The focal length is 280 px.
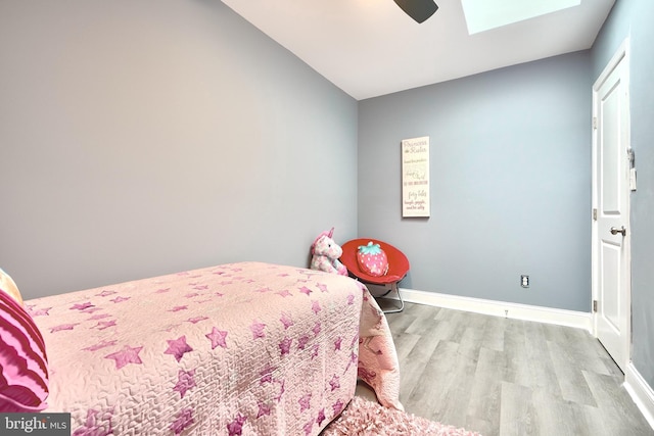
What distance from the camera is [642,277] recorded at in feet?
4.89

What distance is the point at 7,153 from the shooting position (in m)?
1.10

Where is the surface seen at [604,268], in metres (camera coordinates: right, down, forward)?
(2.16, 0.39, 2.19)

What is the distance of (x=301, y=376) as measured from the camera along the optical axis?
111 cm

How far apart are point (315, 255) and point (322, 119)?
142cm

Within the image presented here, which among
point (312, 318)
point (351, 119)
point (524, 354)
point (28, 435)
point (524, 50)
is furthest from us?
point (351, 119)

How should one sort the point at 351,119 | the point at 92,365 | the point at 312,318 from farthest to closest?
the point at 351,119 > the point at 312,318 > the point at 92,365

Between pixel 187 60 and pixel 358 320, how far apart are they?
1817 mm

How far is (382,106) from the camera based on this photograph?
3457 millimetres

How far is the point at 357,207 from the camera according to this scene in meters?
3.63

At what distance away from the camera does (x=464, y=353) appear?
2020 mm

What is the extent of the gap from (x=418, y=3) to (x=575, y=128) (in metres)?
2.02

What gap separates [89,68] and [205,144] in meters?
0.64

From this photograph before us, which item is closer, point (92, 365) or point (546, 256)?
point (92, 365)

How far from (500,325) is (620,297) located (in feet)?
2.99

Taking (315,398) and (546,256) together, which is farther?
(546,256)

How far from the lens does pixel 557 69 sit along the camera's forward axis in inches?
102

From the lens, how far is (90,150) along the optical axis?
1.32 metres

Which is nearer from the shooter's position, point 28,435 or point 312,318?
point 28,435

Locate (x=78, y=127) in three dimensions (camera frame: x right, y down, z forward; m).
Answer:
(-1.13, -0.41, 1.28)

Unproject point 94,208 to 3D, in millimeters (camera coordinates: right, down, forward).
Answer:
(-1107, -44, 1342)

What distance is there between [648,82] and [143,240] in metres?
2.77

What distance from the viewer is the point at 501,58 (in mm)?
2629
